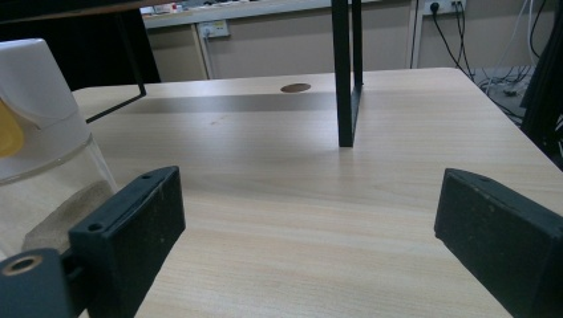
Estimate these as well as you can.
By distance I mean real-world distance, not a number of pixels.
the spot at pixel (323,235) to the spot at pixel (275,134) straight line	20.6 cm
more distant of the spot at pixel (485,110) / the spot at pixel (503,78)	the spot at pixel (503,78)
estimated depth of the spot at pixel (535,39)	122.9 cm
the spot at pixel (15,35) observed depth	108.3 cm
